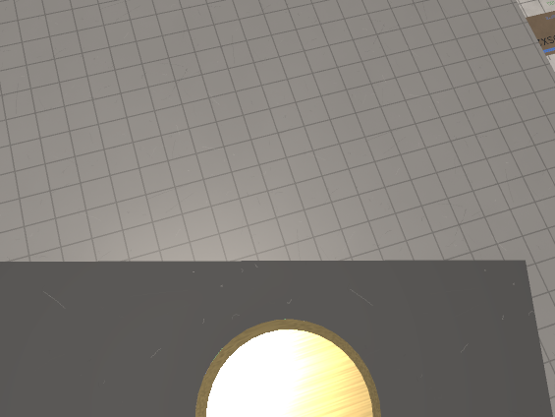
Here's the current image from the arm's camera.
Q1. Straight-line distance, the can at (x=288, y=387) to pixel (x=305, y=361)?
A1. 1.1 cm

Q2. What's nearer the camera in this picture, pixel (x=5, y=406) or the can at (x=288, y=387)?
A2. the can at (x=288, y=387)

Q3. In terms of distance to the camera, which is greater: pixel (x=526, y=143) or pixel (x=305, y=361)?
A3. pixel (x=526, y=143)

